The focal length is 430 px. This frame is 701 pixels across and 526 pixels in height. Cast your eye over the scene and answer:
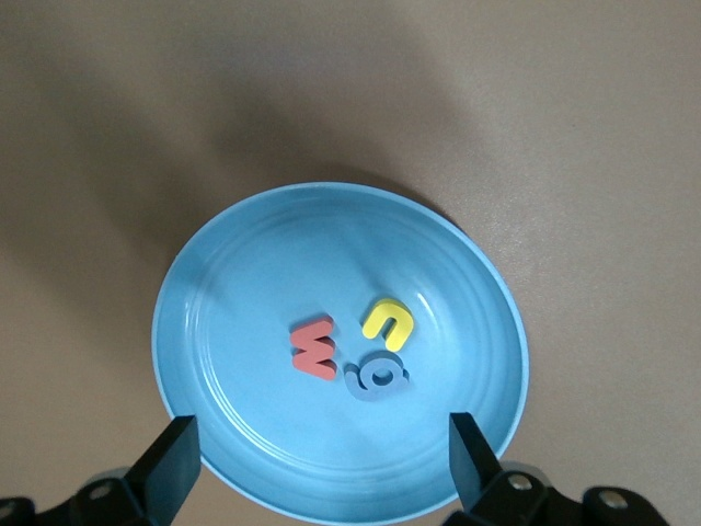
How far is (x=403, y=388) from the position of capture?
237 millimetres

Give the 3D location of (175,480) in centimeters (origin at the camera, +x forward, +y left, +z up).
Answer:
(12.9, 5.4, -6.6)

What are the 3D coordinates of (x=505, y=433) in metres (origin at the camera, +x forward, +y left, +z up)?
(0.215, -0.078, -0.086)

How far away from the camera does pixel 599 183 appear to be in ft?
0.666

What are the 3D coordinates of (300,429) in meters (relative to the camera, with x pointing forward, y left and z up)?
(0.251, 0.031, -0.098)

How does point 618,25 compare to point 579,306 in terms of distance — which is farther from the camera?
point 579,306

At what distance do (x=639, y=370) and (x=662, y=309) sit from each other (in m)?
0.036

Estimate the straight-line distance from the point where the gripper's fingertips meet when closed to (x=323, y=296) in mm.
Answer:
78

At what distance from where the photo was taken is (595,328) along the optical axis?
22.2 centimetres

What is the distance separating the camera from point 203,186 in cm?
22.6

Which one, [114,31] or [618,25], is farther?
[114,31]

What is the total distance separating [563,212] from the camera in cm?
20.8

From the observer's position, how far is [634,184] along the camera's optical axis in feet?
0.661

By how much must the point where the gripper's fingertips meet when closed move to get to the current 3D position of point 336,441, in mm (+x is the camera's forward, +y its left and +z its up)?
(87, -1, -45)

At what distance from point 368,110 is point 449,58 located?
0.144 feet

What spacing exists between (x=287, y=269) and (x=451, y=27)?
14.1 centimetres

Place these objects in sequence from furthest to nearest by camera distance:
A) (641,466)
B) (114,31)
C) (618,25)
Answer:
(641,466) > (114,31) > (618,25)

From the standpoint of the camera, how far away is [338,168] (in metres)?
0.216

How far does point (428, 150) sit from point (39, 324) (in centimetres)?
25.6

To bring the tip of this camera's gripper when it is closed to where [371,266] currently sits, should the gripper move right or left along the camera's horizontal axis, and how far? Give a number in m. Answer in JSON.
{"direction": "right", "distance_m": 0.021}

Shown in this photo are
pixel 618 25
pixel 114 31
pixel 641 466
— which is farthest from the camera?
pixel 641 466

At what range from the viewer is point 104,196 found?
9.22 inches

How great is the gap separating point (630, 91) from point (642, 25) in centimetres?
2.7

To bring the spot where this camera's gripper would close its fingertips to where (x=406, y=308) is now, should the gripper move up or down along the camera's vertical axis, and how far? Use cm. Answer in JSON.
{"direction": "up", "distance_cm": 3.7}

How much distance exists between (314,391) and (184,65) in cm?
18.7

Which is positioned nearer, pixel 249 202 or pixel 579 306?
pixel 249 202

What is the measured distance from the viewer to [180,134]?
0.220m
